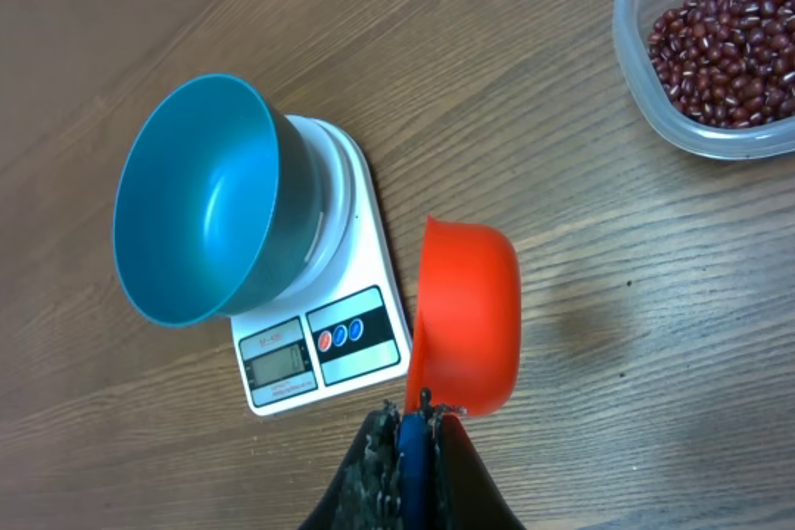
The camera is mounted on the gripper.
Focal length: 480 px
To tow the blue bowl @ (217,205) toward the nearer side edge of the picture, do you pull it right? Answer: No.
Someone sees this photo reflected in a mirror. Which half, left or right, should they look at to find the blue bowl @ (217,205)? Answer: Right.
